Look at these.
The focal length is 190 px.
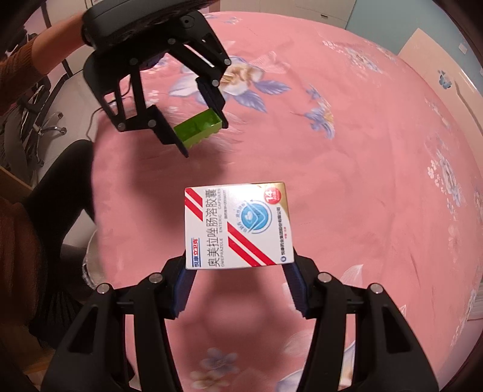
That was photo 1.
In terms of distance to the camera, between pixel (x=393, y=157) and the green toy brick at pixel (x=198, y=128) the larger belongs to pixel (x=393, y=157).
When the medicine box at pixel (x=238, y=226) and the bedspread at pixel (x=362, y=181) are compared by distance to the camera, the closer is the medicine box.
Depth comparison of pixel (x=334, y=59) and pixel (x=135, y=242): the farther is pixel (x=334, y=59).
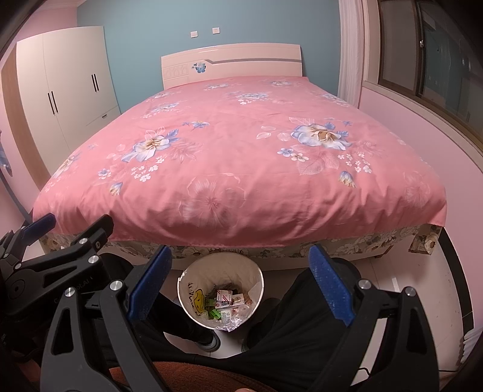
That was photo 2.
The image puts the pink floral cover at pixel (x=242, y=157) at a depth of 0.473 m.
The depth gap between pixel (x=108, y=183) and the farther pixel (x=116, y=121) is 0.592 m.
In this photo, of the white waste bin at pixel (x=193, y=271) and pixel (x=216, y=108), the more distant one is pixel (x=216, y=108).
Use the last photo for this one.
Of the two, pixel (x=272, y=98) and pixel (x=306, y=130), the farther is pixel (x=272, y=98).
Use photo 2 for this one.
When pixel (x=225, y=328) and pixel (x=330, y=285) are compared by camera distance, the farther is pixel (x=225, y=328).
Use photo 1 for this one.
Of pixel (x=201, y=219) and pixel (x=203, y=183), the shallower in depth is pixel (x=201, y=219).
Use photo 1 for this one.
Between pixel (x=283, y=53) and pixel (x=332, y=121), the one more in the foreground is pixel (x=332, y=121).
